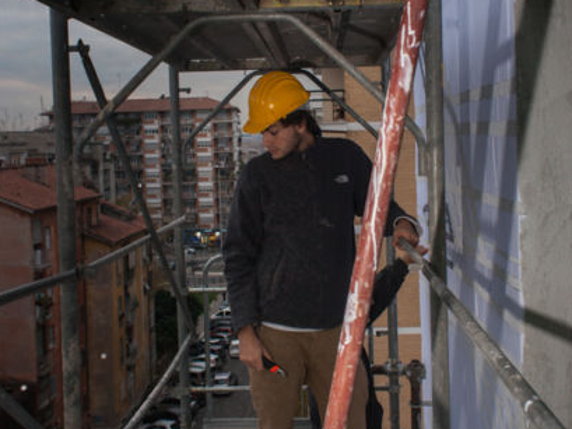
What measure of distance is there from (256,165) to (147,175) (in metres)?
69.7

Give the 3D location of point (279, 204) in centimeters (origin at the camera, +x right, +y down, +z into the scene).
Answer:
(-4, -6, 331)

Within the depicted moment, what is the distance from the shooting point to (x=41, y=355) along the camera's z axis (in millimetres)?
25872

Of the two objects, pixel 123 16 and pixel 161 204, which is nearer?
pixel 123 16

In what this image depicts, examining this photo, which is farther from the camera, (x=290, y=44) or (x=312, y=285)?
(x=290, y=44)

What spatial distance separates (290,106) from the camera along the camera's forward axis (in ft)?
10.6

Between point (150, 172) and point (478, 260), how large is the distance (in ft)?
227

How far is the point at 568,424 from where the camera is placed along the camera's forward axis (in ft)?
8.62

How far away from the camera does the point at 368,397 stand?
3917 mm

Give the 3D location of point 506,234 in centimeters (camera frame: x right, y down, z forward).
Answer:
(104, 9, 284)

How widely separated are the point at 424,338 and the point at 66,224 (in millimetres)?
4526

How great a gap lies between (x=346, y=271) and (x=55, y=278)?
4.88 ft

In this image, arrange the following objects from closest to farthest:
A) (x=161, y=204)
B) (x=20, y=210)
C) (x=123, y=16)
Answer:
(x=123, y=16)
(x=20, y=210)
(x=161, y=204)

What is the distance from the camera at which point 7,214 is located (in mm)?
24038

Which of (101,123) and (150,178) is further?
(150,178)

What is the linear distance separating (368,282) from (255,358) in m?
1.56

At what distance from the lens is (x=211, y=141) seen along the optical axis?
67815 mm

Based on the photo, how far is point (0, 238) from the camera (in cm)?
2422

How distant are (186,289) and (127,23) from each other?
273cm

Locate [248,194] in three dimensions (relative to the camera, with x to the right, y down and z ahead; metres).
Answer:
(-0.21, -0.11, 3.32)

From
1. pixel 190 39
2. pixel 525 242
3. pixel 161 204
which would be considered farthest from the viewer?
pixel 161 204

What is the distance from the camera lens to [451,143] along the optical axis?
4093mm

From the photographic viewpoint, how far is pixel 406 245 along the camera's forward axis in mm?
2994
